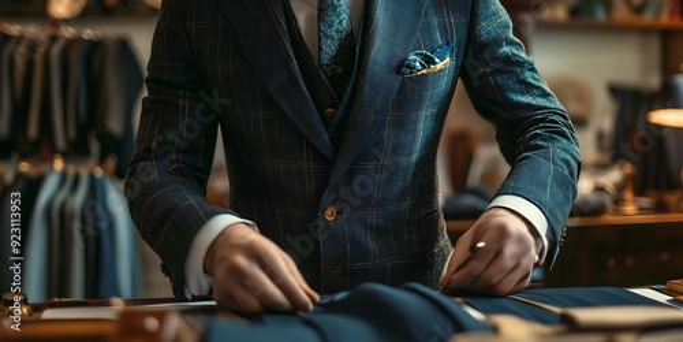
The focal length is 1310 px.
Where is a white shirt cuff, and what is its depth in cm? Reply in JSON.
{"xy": [200, 253], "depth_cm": 188.3}
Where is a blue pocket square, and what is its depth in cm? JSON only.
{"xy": [426, 60], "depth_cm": 221.2}
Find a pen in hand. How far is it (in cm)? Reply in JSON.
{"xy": [465, 261], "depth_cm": 190.1}
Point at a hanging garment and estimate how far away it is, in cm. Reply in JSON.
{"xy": [40, 240], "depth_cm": 438.0}
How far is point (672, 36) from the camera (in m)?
5.443
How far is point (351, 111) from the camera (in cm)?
215.1
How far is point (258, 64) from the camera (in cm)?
218.3
